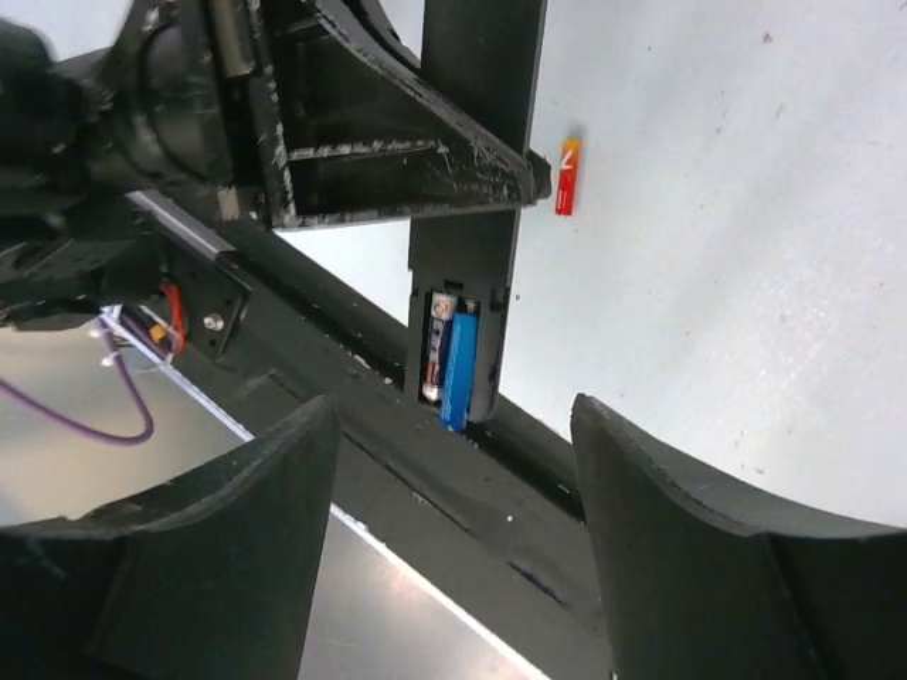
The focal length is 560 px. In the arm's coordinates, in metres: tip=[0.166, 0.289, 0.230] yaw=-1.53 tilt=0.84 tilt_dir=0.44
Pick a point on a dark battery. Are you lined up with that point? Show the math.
Dark battery: pixel (442, 310)
Going straight down, the gripper lands at: (598, 329)
Gap right in the picture ~ -0.031 m
Gap up in the picture ~ 0.021 m
Picture right, in the arm's axes = (cos(yaw), sin(yaw)) = (cos(-1.53), sin(-1.53)) = (0.041, -0.999)
Picture up, in the arm's axes = (-sin(yaw), cos(yaw)) = (0.999, 0.041)
Move = gap right * picture right + gap up * picture up = -0.031 * (0.041, -0.999) + 0.021 * (0.999, 0.041) = (0.020, 0.032) m
Target = tip + move = (0.166, 0.289) + (0.020, 0.032) = (0.186, 0.321) m
Distance to move = sqrt(0.020**2 + 0.032**2) = 0.038 m
Lined up (within 0.02 m)? 0.038 >= 0.02, so no
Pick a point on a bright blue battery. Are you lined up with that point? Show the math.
Bright blue battery: pixel (464, 336)
Going straight down, the gripper lands at: (598, 329)
Gap right in the picture ~ -0.022 m
Gap up in the picture ~ 0.012 m
Picture right, in the arm's axes = (cos(yaw), sin(yaw)) = (cos(-1.53), sin(-1.53)) = (0.041, -0.999)
Picture up, in the arm's axes = (-sin(yaw), cos(yaw)) = (0.999, 0.041)
Move = gap right * picture right + gap up * picture up = -0.022 * (0.041, -0.999) + 0.012 * (0.999, 0.041) = (0.011, 0.022) m
Target = tip + move = (0.166, 0.289) + (0.011, 0.022) = (0.177, 0.311) m
Distance to move = sqrt(0.011**2 + 0.022**2) = 0.025 m
Lined up (within 0.02 m)? 0.025 >= 0.02, so no
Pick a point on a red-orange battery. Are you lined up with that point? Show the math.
Red-orange battery: pixel (571, 148)
Going straight down, the gripper lands at: (598, 329)
Gap right in the picture ~ -0.014 m
Gap up in the picture ~ 0.107 m
Picture right, in the arm's axes = (cos(yaw), sin(yaw)) = (cos(-1.53), sin(-1.53)) = (0.041, -0.999)
Picture up, in the arm's axes = (-sin(yaw), cos(yaw)) = (0.999, 0.041)
Move = gap right * picture right + gap up * picture up = -0.014 * (0.041, -0.999) + 0.107 * (0.999, 0.041) = (0.106, 0.018) m
Target = tip + move = (0.166, 0.289) + (0.106, 0.018) = (0.272, 0.307) m
Distance to move = sqrt(0.106**2 + 0.018**2) = 0.108 m
Lined up (within 0.02 m)? 0.108 >= 0.02, so no
